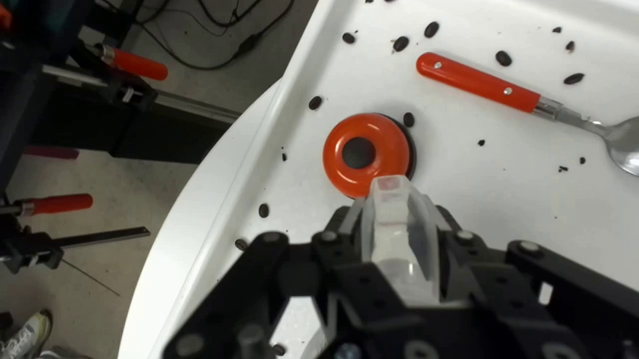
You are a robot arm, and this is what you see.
- farther target (the point at (322,83), the red-handled spoon seen at (479,82)): point at (322,83)
- the point at (247,334) depth estimate (m): 0.086
- direct distance the red-handled spoon seen at (479,82)–the point at (322,83) (m): 0.120
- depth at the point at (116,80) (m): 0.320
- additional distance the point at (72,333) beyond the point at (250,112) (m): 1.061
- the point at (398,149) z-depth (m): 0.251
- direct distance the point at (398,149)–the point at (250,112) (m): 0.149
- depth reading for the point at (473,67) (m): 0.267
